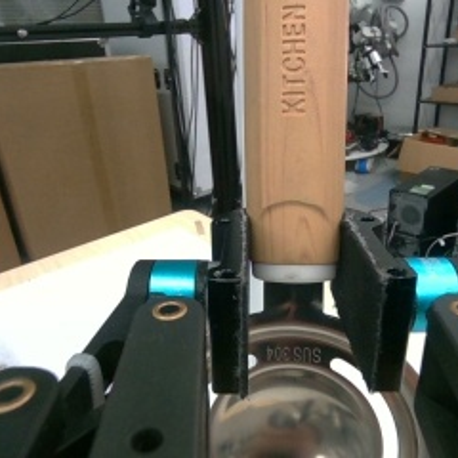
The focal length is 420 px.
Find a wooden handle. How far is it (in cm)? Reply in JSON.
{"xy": [296, 29], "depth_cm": 9.1}
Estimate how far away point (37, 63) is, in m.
1.68
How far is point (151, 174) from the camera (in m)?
2.12
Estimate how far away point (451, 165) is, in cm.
230.7
